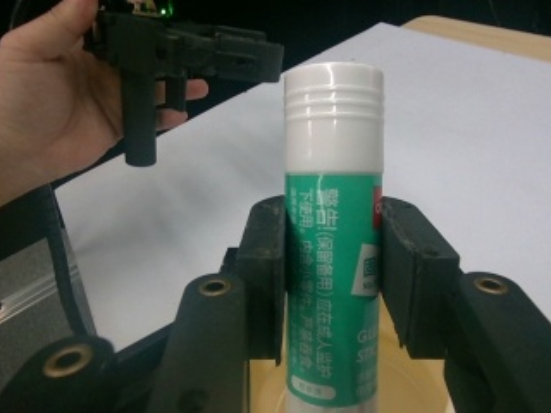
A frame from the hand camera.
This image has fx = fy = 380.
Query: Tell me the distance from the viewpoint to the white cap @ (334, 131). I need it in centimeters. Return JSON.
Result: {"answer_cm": 7.1}
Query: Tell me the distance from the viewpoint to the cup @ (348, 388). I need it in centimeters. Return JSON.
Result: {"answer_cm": 7.7}
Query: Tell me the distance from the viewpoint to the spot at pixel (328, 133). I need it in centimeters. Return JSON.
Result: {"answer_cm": 7.1}
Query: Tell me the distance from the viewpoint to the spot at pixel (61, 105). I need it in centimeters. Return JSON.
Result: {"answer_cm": 24.6}
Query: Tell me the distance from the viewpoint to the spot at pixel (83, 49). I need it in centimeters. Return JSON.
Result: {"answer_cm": 24.0}
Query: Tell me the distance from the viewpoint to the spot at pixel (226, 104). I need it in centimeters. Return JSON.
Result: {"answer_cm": 47.5}
